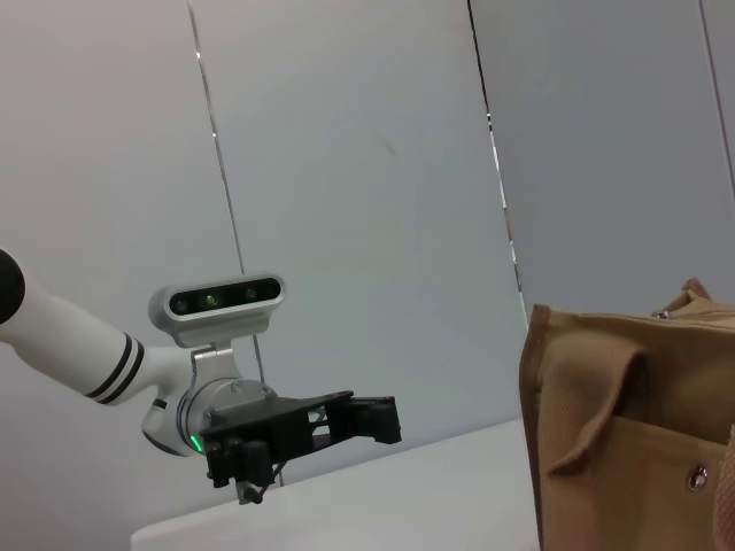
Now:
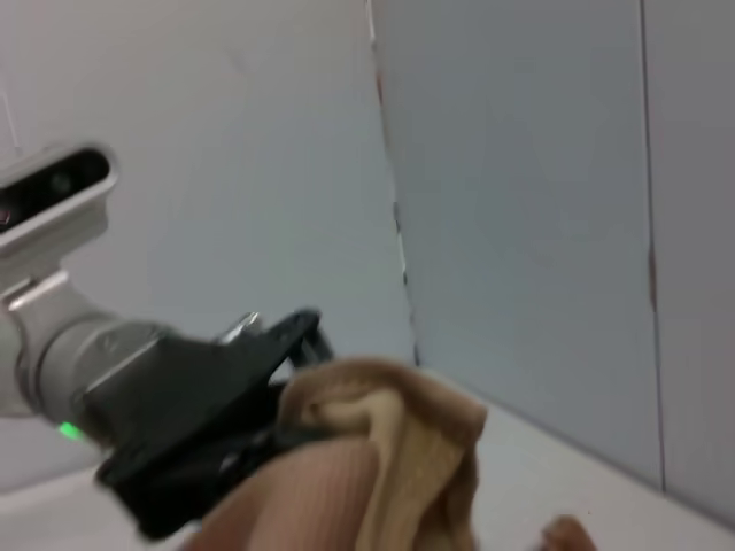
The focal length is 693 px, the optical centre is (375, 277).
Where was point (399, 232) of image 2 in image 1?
[521, 297]
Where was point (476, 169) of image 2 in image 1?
[589, 226]
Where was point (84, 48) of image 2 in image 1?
[283, 156]
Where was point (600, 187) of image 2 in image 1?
[697, 217]
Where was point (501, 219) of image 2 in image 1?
[615, 263]
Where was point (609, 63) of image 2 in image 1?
[693, 122]
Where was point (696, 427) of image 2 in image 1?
out of view
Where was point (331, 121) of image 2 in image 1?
[462, 206]
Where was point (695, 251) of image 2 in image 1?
out of view
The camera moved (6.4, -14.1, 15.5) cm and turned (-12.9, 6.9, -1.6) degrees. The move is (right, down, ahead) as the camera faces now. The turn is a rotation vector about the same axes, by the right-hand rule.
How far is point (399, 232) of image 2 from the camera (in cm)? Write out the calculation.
Same point in image 1: (521, 297)
Lens distortion: small
Corrected for the turn = (521, 297) rotated by (12.9, -6.9, 1.6) degrees = (439, 143)
Shift in y = 143 − 232 = -89 px
Pixels from centre = 143 − 277 = -134 px
Depth = (focal length × move down − pixels from centre × move ahead) / shift = (693 × (-14.1) − (-134) × 15.5) / (-89) = (-9771.3 − (-2077)) / (-89) = -7694.3 / (-89) = 86.5 cm
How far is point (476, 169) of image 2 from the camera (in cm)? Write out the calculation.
Same point in image 1: (589, 226)
Lens distortion: small
Corrected for the turn = (589, 226) rotated by (12.9, -6.9, 1.6) degrees = (511, 73)
Shift in y = 73 − 169 = -96 px
Pixels from centre = 73 − 277 = -204 px
Depth = (focal length × move down − pixels from centre × move ahead) / shift = (693 × (-14.1) − (-204) × 15.5) / (-96) = (-9771.3 − (-3162)) / (-96) = -6609.3 / (-96) = 68.8 cm
